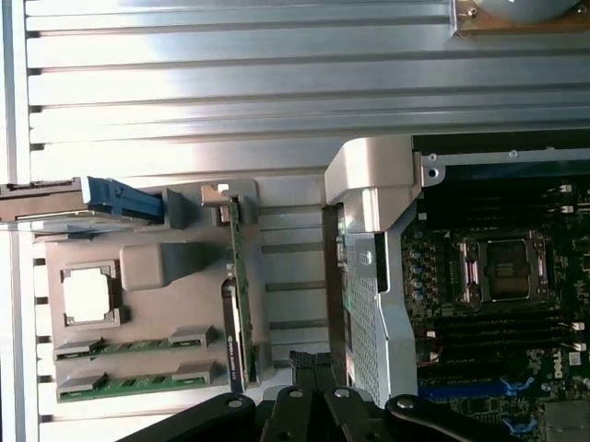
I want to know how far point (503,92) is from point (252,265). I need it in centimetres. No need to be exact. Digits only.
33
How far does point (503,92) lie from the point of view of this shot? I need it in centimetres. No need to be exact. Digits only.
39
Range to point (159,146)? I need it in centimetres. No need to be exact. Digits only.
38
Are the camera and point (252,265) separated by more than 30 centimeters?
yes
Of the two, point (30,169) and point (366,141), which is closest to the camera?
point (366,141)
